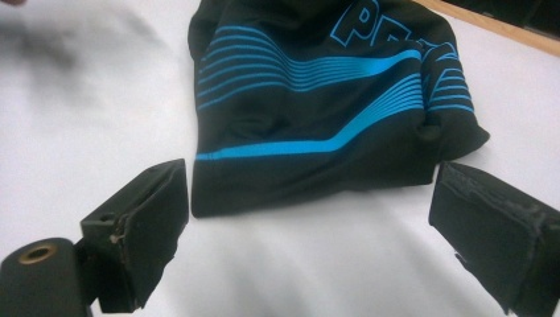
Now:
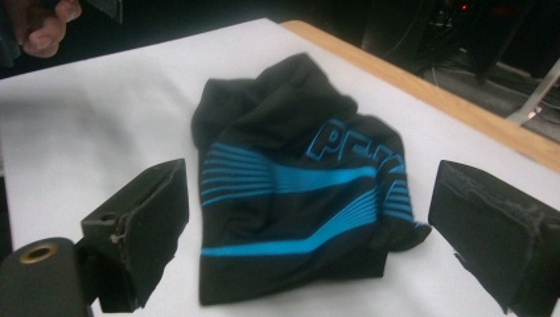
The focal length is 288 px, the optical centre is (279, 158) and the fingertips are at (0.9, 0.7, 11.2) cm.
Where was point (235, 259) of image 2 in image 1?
[238, 161]
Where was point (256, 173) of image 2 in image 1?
[264, 58]
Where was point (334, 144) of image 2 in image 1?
[365, 28]
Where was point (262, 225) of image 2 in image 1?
[272, 124]
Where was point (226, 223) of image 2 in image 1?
[227, 124]
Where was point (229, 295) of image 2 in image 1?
[229, 202]
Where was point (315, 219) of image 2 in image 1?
[340, 117]
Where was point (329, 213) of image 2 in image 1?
[360, 105]
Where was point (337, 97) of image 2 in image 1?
out of view
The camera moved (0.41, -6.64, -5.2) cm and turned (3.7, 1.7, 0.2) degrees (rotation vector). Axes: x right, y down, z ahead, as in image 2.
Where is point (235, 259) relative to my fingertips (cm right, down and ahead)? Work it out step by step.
Same point in image 1: (238, 161)
Lens distortion: small
With the camera's turn undone = (238, 161) rotated by (-3.7, -1.7, -0.2) degrees = (229, 180)
Parallax in y = 180 - 259 = -79 px
Pixels from centre = 180 - 158 = 22 px
Depth = (focal length * move down - pixels from centre * move ahead) / parallax = (288 * (-6.64) - 22 * (-5.2)) / (-79) = (-1912.32 - (-114.4)) / (-79) = -1797.92 / (-79) = 22.8 cm
Right of the camera = (x - centre x) * depth / focal length = (235 - 279) * 22.8 / 288 = -3.5 cm
Down from the camera = (y - centre y) * depth / focal length = (259 - 158) * 22.8 / 288 = 8.0 cm
From the fingertips = (right, down, depth) - fingertips = (-3.5, 8.0, 22.8) - (0.9, 0.7, 11.2) = (-4.4, 7.3, 11.6) cm
If I closed now, would that point be between the fingertips? no
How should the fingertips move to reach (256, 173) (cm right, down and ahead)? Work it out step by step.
Same point in image 1: (264, 58)
Lens distortion: small
With the camera's turn undone = (264, 58) rotated by (-3.7, -1.7, -0.2) degrees = (255, 78)
Parallax in y = 78 - 173 = -95 px
Pixels from centre = 78 - 158 = -80 px
Depth = (focal length * move down - pixels from centre * move ahead) / parallax = (288 * (-6.64) - (-80) * (-5.2)) / (-95) = (-1912.32 - 416) / (-95) = -2328.32 / (-95) = 24.5 cm
Right of the camera = (x - centre x) * depth / focal length = (256 - 279) * 24.5 / 288 = -2.0 cm
Down from the camera = (y - centre y) * depth / focal length = (173 - 158) * 24.5 / 288 = 1.3 cm
From the fingertips = (right, down, depth) - fingertips = (-2.0, 1.3, 24.5) - (0.9, 0.7, 11.2) = (-2.9, 0.6, 13.3) cm
If I closed now, would that point be between the fingertips? no
